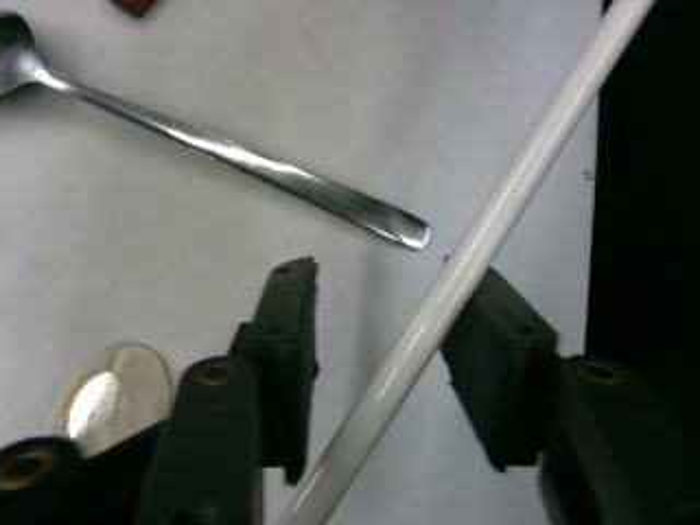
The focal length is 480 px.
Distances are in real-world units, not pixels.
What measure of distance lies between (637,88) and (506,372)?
0.457ft

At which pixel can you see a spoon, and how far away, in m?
(195, 136), 0.150 m

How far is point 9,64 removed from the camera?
0.154 m

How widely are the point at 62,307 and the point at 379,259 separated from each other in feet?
0.338

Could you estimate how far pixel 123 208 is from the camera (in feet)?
0.506

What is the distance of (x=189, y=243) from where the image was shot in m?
0.150

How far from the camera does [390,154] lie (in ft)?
0.491

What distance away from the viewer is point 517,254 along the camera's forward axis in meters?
0.141

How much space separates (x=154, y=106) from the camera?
0.159 m

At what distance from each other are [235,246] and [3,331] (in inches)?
3.19

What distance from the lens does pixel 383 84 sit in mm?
154

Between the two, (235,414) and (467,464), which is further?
(467,464)

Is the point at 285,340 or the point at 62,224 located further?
the point at 62,224

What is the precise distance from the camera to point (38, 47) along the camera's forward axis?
166 millimetres

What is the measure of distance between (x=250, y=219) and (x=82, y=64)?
0.280ft

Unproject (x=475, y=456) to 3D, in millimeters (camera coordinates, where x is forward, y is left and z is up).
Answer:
(134, -35, -55)

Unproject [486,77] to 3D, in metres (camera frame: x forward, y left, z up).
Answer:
(0.151, -0.043, 0.059)

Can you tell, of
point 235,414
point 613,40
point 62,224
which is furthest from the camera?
point 62,224
